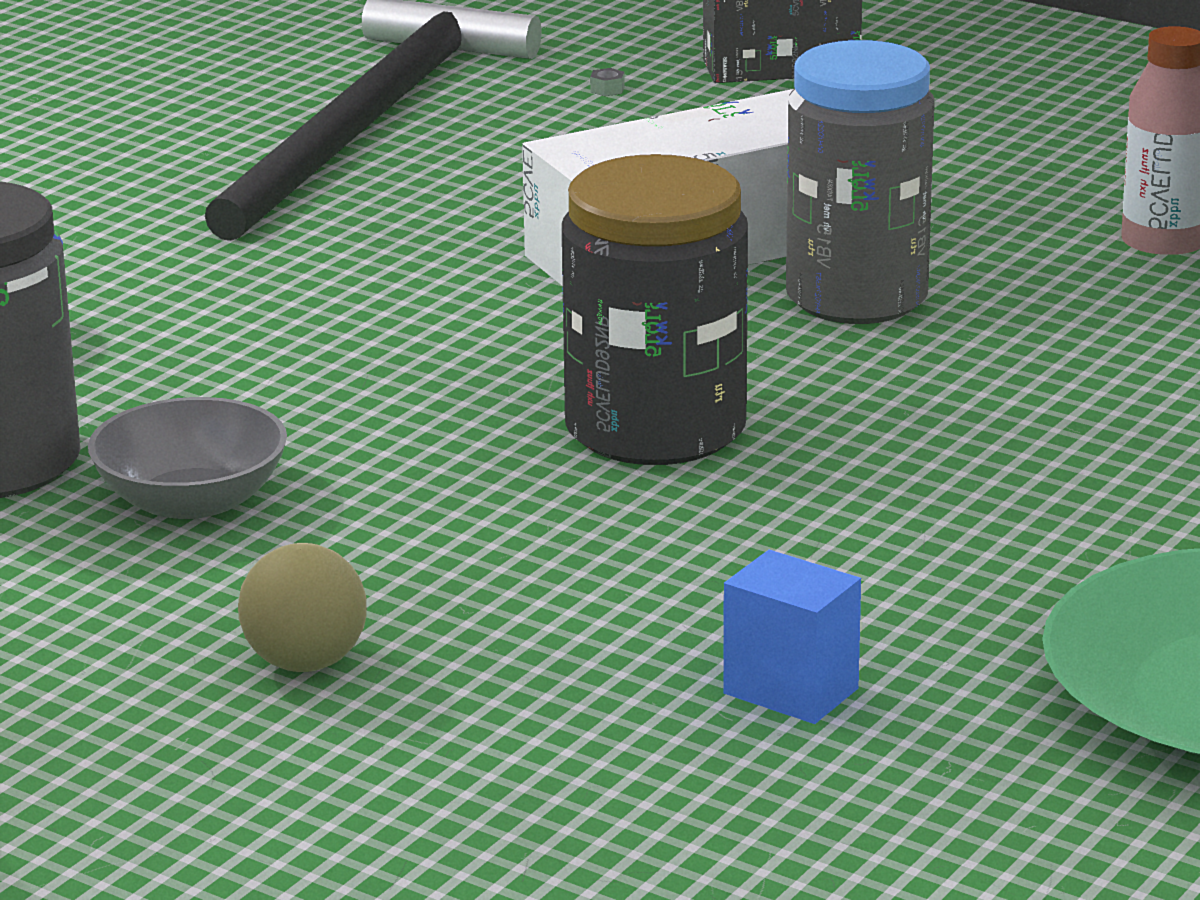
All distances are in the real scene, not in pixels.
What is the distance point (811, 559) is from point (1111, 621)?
151 millimetres

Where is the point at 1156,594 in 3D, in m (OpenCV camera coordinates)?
(0.243, 0.063, 1.555)

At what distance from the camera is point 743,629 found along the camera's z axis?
1493 mm

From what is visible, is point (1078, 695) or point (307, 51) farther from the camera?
point (307, 51)

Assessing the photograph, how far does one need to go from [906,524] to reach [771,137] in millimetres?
327

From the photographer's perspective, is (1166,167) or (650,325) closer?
(650,325)

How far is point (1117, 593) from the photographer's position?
1.549m

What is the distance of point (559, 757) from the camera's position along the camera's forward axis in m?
1.469

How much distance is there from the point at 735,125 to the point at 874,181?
0.447 ft

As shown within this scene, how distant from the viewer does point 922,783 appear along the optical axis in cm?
144.8

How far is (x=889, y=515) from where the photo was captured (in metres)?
1.657

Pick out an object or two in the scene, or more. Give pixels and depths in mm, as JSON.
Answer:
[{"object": "nut", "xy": [607, 82], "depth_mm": 2139}, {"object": "bottle", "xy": [1164, 147], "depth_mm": 1895}]

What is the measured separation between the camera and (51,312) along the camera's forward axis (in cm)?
165.8

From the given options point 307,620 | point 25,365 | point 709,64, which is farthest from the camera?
point 709,64

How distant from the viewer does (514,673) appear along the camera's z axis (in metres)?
1.531

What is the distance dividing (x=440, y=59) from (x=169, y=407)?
0.530 metres

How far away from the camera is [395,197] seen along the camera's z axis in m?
2.006

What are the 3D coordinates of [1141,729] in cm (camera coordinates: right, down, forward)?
(22.1, 11.4, 145.0)
